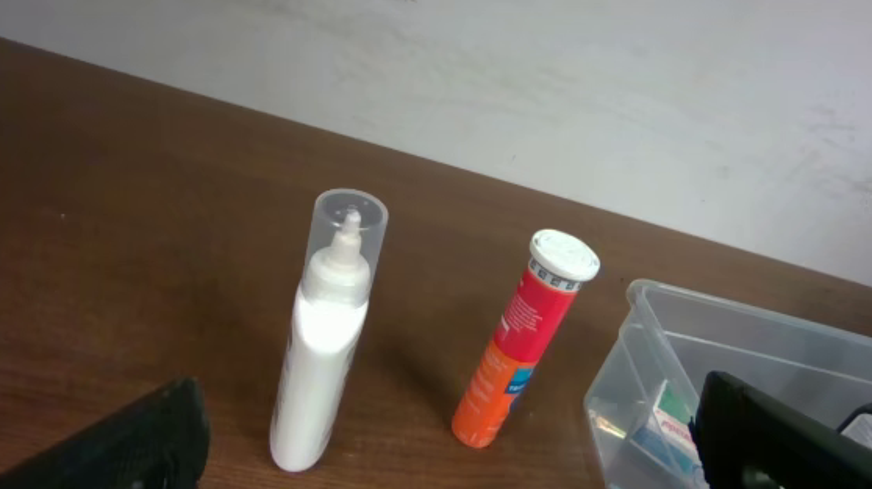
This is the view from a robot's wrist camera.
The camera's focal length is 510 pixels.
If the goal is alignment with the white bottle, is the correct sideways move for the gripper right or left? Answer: left
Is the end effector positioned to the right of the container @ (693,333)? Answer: No
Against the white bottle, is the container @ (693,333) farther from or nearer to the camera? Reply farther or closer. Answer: farther
